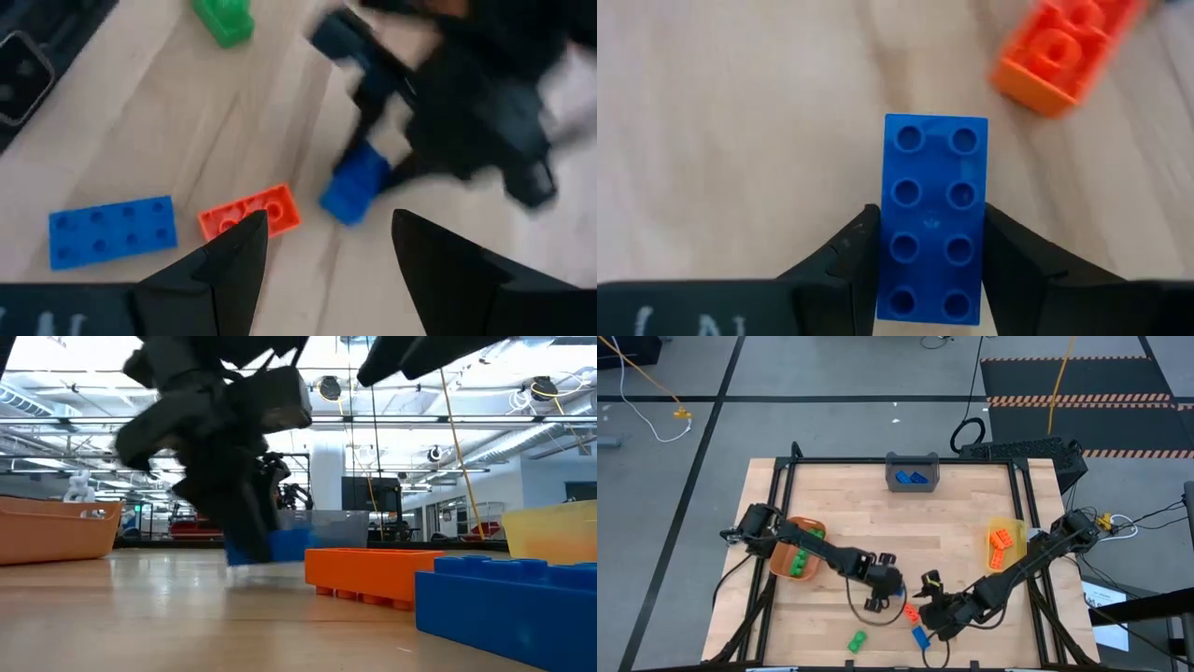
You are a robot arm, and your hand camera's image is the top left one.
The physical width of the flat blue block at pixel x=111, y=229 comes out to 0.03m.
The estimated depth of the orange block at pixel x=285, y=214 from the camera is 0.21m.
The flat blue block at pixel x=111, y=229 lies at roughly 0.17m from the camera.
